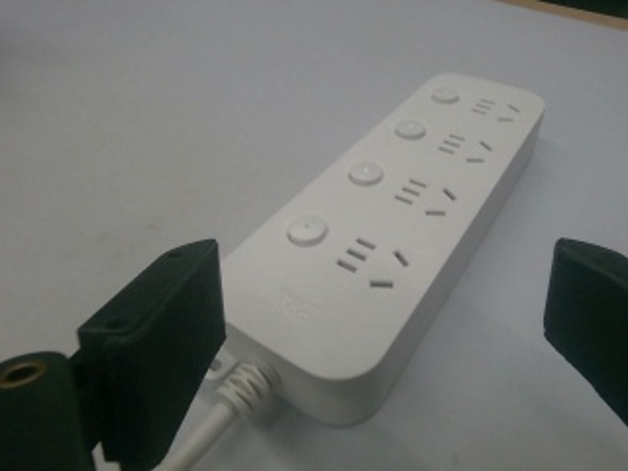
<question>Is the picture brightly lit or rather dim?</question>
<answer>Rather dim</answer>
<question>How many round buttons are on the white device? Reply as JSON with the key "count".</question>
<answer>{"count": 4}</answer>
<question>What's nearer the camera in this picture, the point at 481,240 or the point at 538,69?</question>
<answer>The point at 481,240.</answer>
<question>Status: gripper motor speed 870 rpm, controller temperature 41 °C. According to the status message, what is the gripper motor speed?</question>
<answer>The gripper motor speed is 870 rpm.</answer>
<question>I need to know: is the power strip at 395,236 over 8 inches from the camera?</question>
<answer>No</answer>
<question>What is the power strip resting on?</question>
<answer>A pale, flat surface</answer>
